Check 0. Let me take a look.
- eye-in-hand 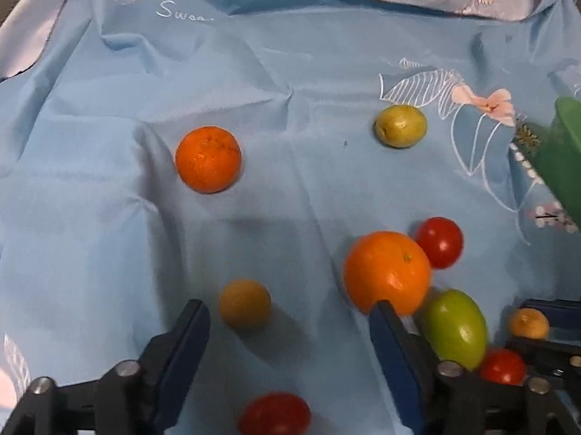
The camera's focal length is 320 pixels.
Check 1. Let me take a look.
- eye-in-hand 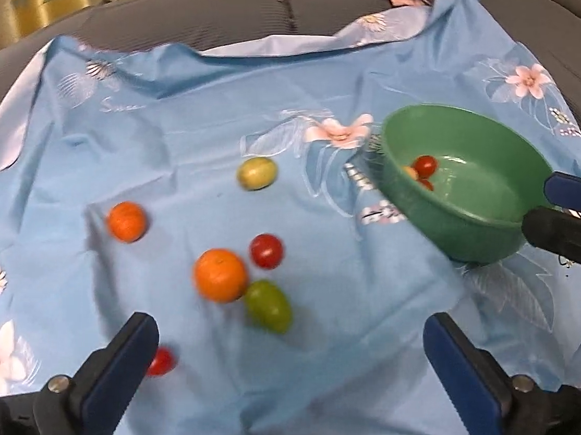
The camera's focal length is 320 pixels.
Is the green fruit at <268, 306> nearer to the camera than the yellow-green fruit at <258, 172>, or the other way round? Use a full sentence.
In the depth comparison of the yellow-green fruit at <258, 172> and the green fruit at <268, 306>, the closer one is the green fruit.
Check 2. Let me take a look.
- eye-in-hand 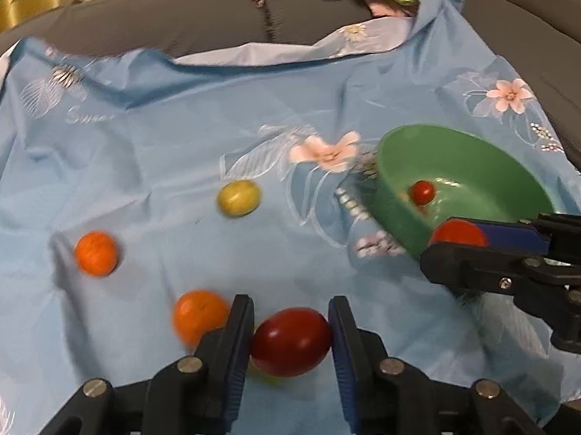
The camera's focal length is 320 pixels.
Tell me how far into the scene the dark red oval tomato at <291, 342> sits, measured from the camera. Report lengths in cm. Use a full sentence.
From where the picture was taken, the dark red oval tomato at <291, 342> is about 10.3 centimetres away.
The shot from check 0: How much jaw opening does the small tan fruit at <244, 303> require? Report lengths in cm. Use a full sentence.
The true width of the small tan fruit at <244, 303> is 2.5 centimetres.
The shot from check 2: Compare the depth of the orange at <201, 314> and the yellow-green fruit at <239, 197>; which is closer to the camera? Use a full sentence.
Of the orange at <201, 314> and the yellow-green fruit at <239, 197>, the one in front from the camera's view is the orange.
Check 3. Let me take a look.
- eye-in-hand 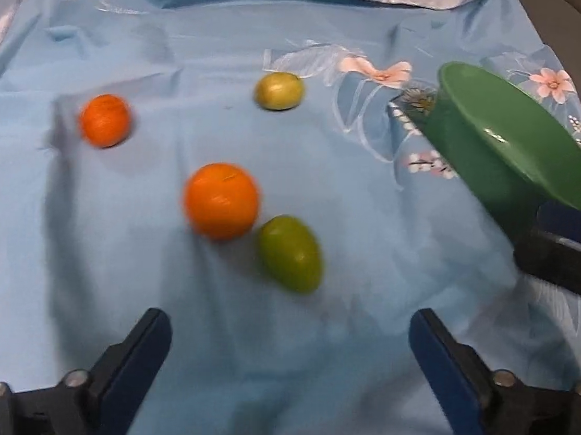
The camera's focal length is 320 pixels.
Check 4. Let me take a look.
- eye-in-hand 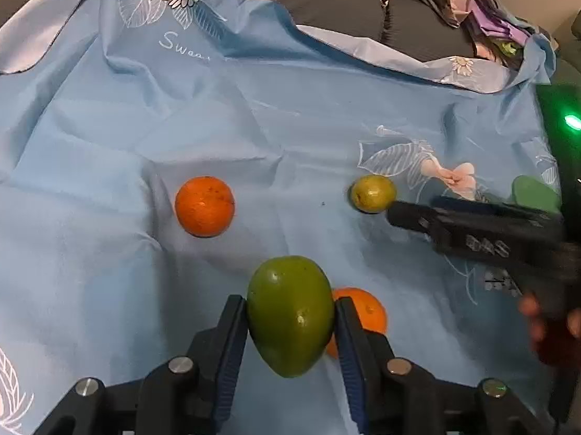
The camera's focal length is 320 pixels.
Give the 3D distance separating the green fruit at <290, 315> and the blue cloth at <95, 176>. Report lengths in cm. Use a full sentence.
The segment joining the green fruit at <290, 315> and the blue cloth at <95, 176> has a length of 17.8 centimetres.
